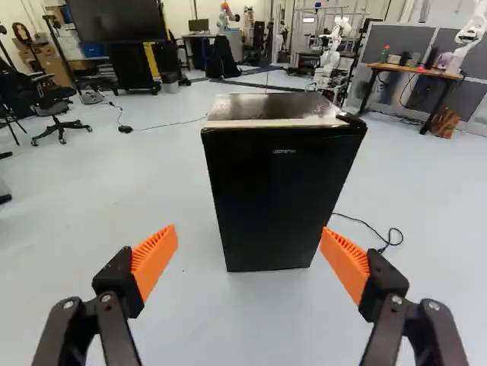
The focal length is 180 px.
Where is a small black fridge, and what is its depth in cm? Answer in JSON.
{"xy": [278, 194], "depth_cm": 65.4}
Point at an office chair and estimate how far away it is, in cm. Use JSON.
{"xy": [55, 107], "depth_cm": 207.0}
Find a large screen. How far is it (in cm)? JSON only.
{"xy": [118, 21], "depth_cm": 298.5}
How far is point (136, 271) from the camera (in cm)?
11.9
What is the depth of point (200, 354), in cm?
72.3
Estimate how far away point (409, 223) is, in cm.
129.7
